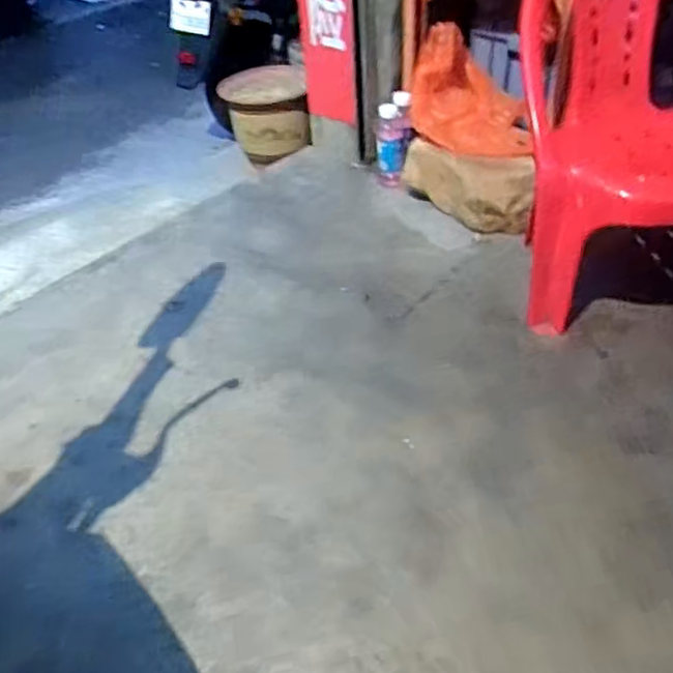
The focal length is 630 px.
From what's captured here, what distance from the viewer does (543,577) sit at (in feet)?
2.596

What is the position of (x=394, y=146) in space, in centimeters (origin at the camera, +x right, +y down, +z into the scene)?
(15.1, -49.0, 161.8)

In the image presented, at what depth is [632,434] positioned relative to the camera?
103.6cm

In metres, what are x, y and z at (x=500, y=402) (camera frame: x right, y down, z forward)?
(0.265, 0.106, 1.013)

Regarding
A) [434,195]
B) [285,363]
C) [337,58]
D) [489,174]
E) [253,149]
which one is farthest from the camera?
[253,149]

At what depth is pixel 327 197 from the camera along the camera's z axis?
5.091ft

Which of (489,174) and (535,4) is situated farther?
(489,174)

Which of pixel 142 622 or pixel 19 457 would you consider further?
pixel 19 457

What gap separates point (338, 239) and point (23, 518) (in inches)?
33.46

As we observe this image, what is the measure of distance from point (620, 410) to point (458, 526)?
1.299ft

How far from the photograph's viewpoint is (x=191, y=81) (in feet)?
7.821

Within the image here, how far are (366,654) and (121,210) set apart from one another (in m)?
1.481

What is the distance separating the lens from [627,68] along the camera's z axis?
1215 millimetres

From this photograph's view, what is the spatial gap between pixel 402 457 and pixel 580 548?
0.279 m

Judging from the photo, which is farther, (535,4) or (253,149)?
(253,149)

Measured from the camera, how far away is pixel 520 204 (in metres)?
1.367

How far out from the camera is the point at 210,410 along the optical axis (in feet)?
3.520

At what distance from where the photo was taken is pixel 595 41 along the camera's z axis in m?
1.192

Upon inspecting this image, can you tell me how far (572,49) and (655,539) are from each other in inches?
36.39

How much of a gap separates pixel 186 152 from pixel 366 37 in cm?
110.6

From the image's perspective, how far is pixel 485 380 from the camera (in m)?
1.093

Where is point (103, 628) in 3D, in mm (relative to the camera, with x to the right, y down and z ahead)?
(-300, 376, 807)

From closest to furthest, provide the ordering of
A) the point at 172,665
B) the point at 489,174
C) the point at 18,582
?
the point at 172,665 < the point at 18,582 < the point at 489,174
